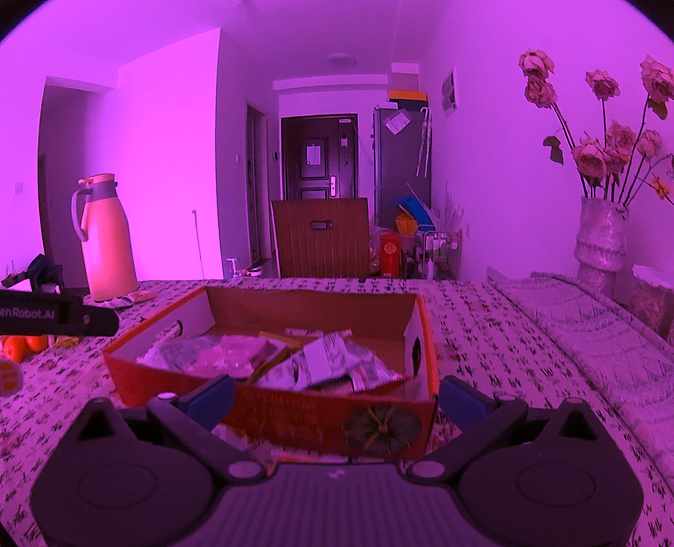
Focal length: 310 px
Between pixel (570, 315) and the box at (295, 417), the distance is 2 feet.
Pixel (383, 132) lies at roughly 9 feet from the camera.
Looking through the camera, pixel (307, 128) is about 14 feet away.
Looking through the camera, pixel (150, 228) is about 9 feet away.
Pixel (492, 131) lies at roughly 4 feet from the camera.
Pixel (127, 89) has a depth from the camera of 7 feet.
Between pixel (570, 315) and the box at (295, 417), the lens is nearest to the box at (295, 417).
